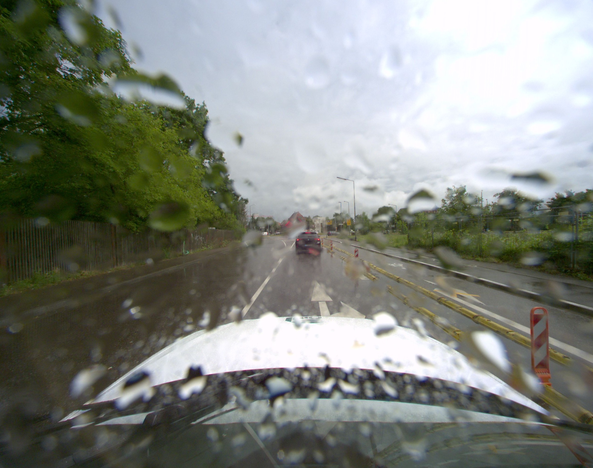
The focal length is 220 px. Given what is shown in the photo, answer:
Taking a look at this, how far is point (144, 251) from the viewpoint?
39.8ft

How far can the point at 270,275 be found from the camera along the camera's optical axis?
26.2 ft

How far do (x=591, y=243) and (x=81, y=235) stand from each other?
1670 cm

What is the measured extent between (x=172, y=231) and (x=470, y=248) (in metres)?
17.7

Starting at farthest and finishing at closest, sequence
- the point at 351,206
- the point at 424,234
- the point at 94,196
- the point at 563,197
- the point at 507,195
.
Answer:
1. the point at 563,197
2. the point at 507,195
3. the point at 351,206
4. the point at 424,234
5. the point at 94,196

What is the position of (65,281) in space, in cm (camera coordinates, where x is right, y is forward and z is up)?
(-763, 720, -157)

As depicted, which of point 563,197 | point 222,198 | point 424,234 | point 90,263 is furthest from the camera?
point 563,197

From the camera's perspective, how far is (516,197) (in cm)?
4467

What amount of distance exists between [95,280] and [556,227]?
49.0 feet

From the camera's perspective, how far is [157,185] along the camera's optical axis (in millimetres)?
9818

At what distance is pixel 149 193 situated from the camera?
375 inches

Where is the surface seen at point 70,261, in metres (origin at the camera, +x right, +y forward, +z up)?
(-8.25, 7.97, -1.01)

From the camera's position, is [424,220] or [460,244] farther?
[424,220]

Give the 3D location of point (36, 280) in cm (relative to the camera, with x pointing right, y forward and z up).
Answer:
(-771, 647, -136)

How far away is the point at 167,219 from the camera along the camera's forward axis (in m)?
14.4

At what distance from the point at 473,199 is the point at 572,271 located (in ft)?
51.6

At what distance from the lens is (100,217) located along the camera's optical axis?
1082cm

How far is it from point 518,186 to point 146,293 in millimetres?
65583

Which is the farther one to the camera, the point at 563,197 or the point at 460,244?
the point at 563,197

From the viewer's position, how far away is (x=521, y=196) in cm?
4548

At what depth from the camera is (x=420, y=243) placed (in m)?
15.2

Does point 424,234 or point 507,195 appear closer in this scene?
point 424,234

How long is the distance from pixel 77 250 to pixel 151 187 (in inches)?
139
